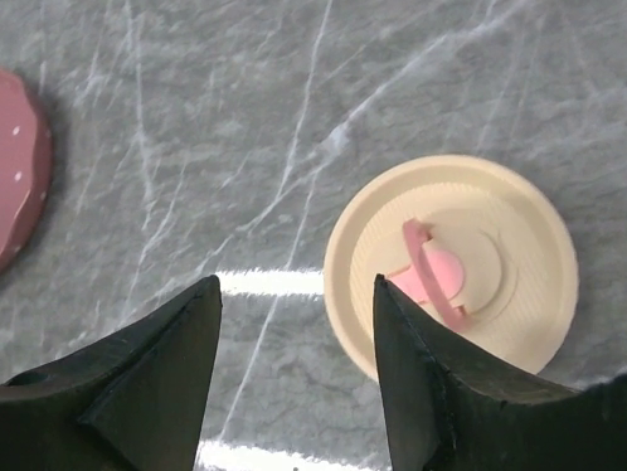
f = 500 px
For point (304, 465) and point (69, 384), whose distance to the camera is larger?
Point (304, 465).
Point (276, 82) or point (43, 91), farther from camera?
Point (43, 91).
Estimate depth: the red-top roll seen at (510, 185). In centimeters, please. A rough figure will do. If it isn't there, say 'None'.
None
What's the z-distance of the pink handle from the camera? In centimeters, please. A rough figure will do. If it isn't there, say 'None'.
20 cm.
So how far away from us is the cream lid seen at (491, 246) in this picture? In centimeters, please. A rough figure will do. If it isn't there, say 'None'.
22 cm.
